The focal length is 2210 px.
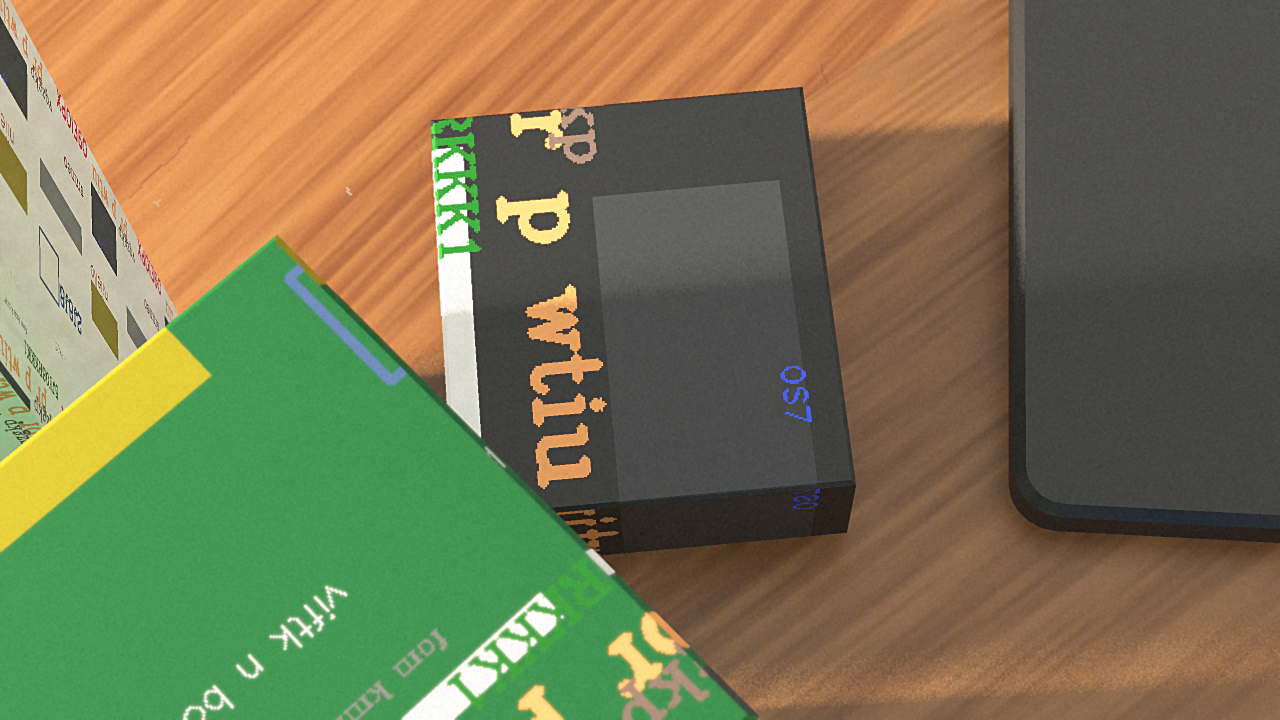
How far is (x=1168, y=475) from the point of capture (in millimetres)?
412

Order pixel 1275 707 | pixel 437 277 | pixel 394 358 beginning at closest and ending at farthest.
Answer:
1. pixel 394 358
2. pixel 1275 707
3. pixel 437 277

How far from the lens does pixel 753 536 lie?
1.371 ft

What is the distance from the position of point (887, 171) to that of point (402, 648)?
0.881 feet

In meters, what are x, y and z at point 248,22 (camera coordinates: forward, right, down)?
(0.470, -0.083, -0.072)

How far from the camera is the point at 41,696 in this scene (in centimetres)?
20.0

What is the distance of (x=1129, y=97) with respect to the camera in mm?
443

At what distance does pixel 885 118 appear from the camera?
45.6 cm

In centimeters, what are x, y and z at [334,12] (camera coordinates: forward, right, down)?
(47.0, -6.5, -7.4)

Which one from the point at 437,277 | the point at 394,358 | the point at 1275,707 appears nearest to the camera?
the point at 394,358

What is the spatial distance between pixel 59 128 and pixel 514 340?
0.11m

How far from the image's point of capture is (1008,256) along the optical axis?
17.37 inches

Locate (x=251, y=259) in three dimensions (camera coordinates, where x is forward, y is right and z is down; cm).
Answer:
(21.7, -3.8, -1.0)

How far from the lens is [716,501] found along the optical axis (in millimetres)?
398

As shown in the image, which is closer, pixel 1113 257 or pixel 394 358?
pixel 394 358

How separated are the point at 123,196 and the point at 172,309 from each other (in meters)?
0.07

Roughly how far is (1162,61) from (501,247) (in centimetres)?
14.1

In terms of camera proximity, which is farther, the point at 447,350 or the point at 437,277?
the point at 437,277

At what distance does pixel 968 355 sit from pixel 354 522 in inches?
9.74

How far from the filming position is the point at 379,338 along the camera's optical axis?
0.21 meters

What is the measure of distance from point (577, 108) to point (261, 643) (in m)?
0.24

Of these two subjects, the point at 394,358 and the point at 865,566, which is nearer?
the point at 394,358

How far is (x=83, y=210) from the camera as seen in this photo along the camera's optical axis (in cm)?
33.2
